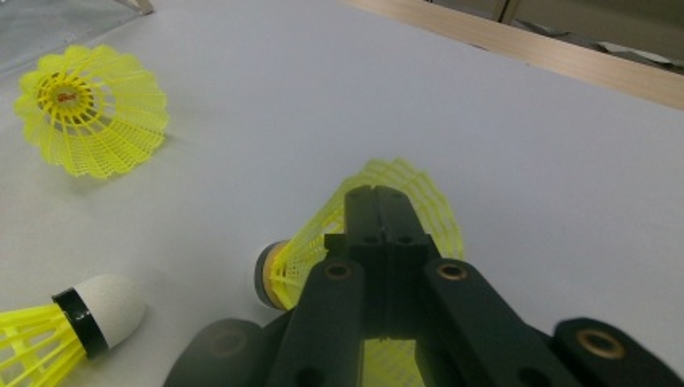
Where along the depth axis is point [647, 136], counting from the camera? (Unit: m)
Close to 0.224 m.
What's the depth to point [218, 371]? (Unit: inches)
Point [218, 371] sits about 2.0 in away.
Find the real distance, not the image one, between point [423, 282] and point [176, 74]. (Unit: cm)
Roughly 24.3 cm in a straight line.
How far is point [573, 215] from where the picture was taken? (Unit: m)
About 0.183 m.
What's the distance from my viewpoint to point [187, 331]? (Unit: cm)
14.0 cm from the camera.
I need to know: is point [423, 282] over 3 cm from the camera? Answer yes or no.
yes
